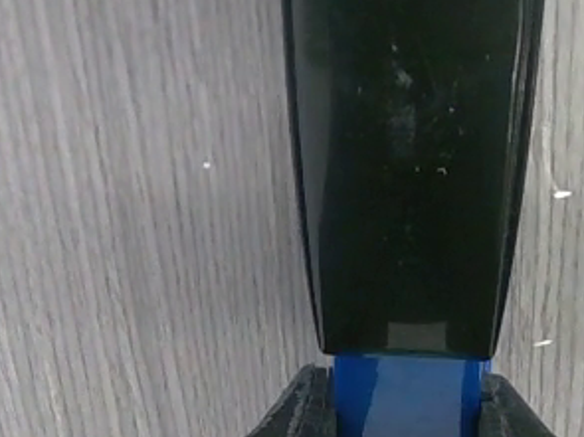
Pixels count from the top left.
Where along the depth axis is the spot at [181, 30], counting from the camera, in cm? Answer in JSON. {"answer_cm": 17.3}
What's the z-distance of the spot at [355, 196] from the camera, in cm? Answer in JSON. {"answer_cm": 9.1}
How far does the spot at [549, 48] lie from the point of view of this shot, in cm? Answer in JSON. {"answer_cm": 15.1}
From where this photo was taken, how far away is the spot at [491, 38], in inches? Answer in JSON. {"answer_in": 3.1}
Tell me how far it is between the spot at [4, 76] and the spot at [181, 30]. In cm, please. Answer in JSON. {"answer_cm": 4.4}
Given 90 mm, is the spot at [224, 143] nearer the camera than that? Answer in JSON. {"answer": false}
